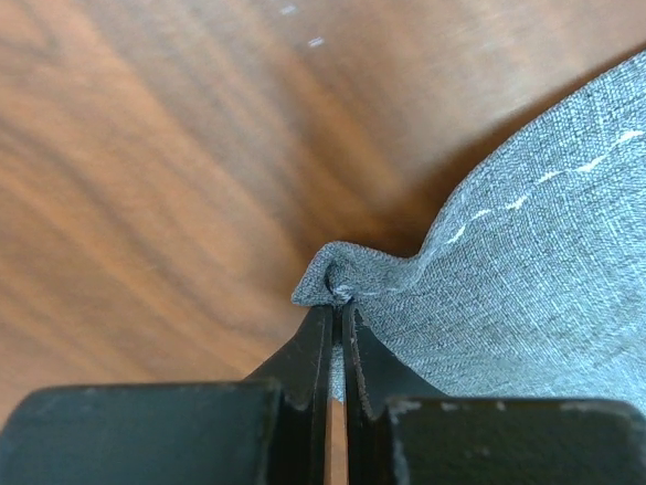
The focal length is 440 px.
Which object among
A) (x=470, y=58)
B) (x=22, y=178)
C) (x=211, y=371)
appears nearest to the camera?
(x=470, y=58)

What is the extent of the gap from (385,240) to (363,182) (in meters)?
0.02

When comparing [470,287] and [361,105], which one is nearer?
[361,105]

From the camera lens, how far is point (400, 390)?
0.07 m

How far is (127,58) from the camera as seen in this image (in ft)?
0.39

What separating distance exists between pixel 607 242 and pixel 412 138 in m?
0.07

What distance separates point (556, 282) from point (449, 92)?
71mm

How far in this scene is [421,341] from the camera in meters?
0.15

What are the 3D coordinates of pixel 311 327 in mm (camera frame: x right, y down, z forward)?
(-3, 23, 115)

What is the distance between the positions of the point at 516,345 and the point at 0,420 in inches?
8.85

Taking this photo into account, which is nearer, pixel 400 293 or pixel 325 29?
pixel 325 29

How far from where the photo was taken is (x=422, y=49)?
0.360ft

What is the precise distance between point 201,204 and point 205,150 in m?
0.02

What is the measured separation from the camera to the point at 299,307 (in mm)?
153

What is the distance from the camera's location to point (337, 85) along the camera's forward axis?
116mm

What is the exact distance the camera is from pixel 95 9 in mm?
113

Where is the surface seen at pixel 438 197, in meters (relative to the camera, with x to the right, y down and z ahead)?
(0.034, -0.013, 0.128)

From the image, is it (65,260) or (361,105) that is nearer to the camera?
(361,105)

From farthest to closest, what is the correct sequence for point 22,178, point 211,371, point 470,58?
point 211,371 → point 22,178 → point 470,58

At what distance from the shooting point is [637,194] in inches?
4.76

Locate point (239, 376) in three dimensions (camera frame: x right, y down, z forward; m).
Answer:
(-0.033, 0.053, 0.172)

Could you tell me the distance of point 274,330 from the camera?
0.16 m

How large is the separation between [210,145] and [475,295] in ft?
0.31
